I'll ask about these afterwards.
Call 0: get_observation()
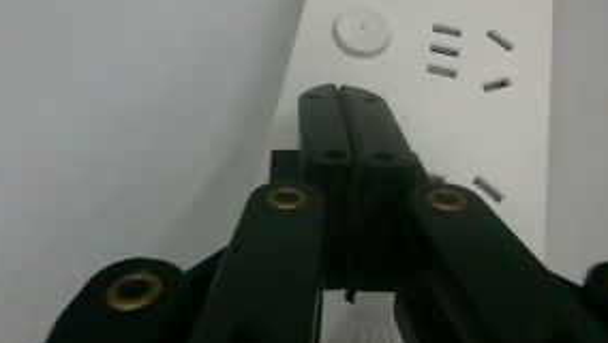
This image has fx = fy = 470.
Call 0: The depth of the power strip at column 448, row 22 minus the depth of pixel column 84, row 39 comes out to -2.8 centimetres.
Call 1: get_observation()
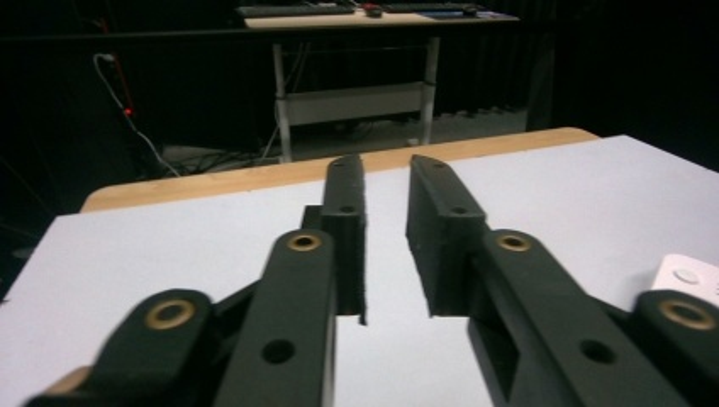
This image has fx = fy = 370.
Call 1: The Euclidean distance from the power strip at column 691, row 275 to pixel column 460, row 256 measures 31.0 centimetres.
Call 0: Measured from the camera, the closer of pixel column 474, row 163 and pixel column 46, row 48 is pixel column 474, row 163.
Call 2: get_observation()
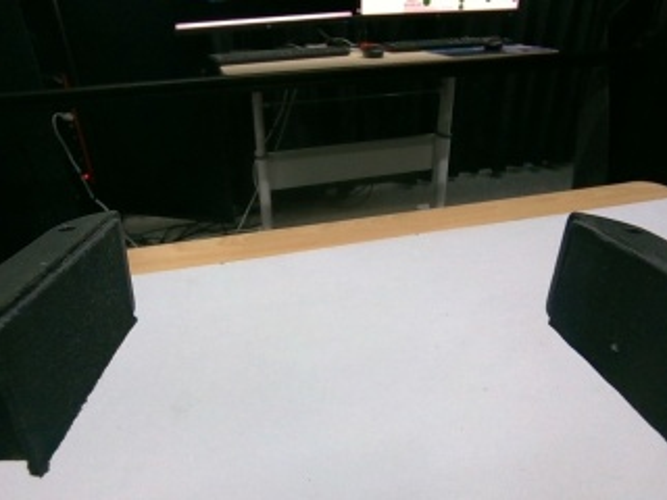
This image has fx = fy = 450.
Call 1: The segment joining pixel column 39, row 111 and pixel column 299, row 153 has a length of 117.1 centimetres.
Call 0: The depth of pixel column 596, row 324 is 5.4 centimetres.
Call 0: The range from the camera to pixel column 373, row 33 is 12.4 centimetres.
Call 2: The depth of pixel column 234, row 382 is 29.8 centimetres.
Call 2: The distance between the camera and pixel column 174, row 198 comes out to 208.8 centimetres.
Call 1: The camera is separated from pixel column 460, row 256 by 8.4 centimetres.
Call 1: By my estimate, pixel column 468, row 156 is 58.3 centimetres from the camera.
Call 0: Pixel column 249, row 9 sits 16.1 centimetres from the camera.
